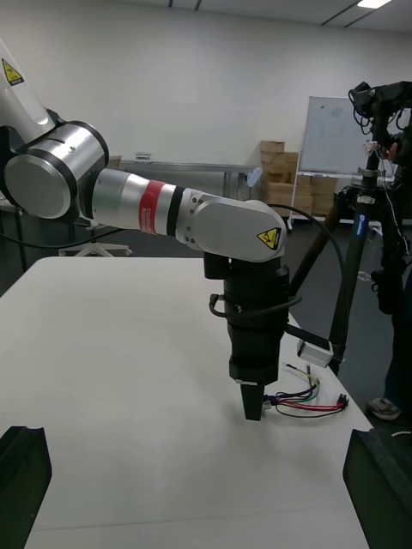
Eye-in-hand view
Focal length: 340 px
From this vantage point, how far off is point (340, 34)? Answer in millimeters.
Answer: 4643 mm from the camera.
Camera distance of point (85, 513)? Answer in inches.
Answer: About 14.3 in from the camera.
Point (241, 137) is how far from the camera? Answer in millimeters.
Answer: 4918 mm, roughly.
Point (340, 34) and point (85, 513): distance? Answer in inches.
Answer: 235.1 in or so.
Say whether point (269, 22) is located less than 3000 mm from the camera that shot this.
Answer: No.
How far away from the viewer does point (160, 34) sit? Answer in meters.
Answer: It's roughly 4.424 m from the lens.
